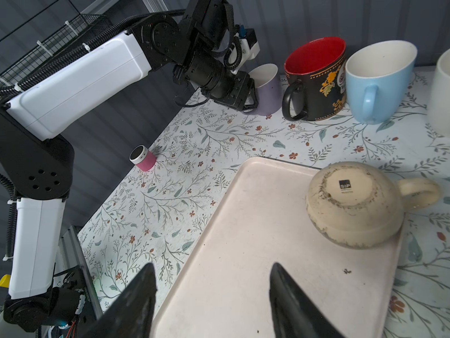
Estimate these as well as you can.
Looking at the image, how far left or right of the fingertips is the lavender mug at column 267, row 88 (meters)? 0.12 meters right.
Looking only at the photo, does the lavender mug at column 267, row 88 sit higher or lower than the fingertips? Higher.
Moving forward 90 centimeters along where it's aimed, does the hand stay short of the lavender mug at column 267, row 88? No.
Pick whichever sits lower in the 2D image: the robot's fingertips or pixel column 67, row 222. The robot's fingertips.
